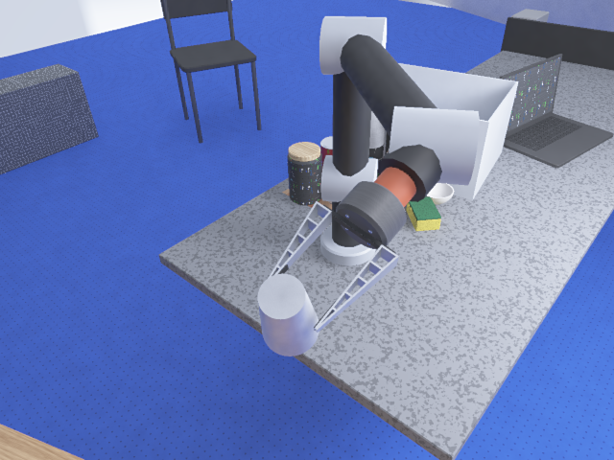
[request] From the camera, how far is the sponge @ 424,215? In inches, please.
[reply] 45.2
[request] Between the jar @ 304,172 and the cup @ 287,315, which is nearer the lens?
[reply] cup
[request] What's the z-distance of the laptop @ 540,122 from the camera? In inches, please.
[reply] 62.8
[request] From the viewpoint of this shot, is the spot at pixel 373,150 under 110 inches away?
[reply] Yep
